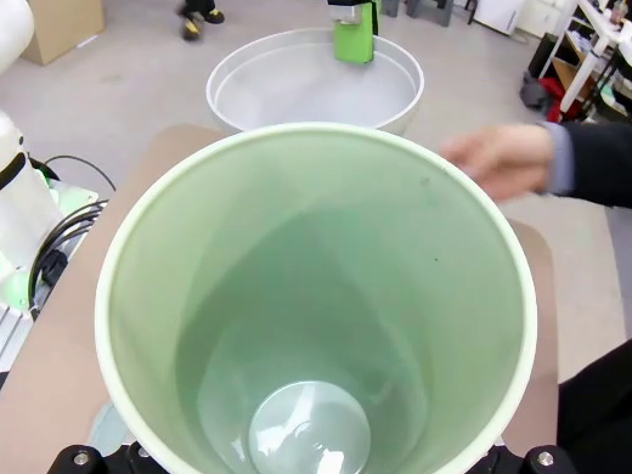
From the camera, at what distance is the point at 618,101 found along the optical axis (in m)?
2.035

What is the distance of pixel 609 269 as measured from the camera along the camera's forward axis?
180.9 centimetres

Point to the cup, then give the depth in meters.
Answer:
[316,320], 0.154 meters

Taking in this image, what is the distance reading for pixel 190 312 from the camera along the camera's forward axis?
0.392 feet

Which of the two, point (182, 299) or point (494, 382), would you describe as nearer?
point (494, 382)

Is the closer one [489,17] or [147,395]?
[147,395]

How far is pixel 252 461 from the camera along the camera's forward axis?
163 millimetres

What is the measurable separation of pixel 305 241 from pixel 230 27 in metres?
2.746

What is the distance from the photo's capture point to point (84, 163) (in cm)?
169.7

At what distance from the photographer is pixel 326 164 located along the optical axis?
11.1cm

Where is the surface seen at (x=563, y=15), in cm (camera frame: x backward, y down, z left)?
(-299.8, -189.7, -208.7)

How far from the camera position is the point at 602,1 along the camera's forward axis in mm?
2117

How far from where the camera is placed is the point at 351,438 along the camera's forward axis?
16.9 centimetres

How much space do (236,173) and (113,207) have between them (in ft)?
1.539

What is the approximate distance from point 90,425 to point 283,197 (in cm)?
37.0

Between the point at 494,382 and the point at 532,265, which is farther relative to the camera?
the point at 532,265

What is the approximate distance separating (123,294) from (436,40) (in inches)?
125.94

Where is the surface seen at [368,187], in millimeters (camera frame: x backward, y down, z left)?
(-112, -13, -14)
